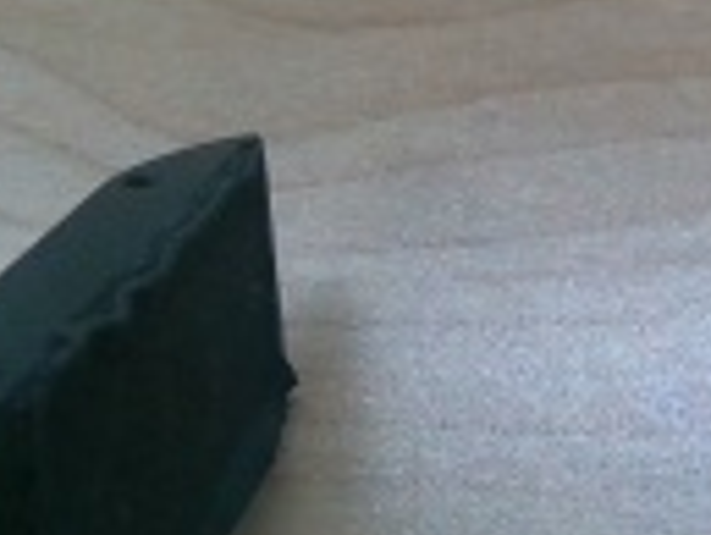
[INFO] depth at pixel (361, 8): 4.9 in
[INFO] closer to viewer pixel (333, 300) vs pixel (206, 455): Pixel (206, 455)
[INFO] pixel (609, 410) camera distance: 4.1 in
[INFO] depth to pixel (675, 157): 4.4 in
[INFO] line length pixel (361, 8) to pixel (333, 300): 1.3 in
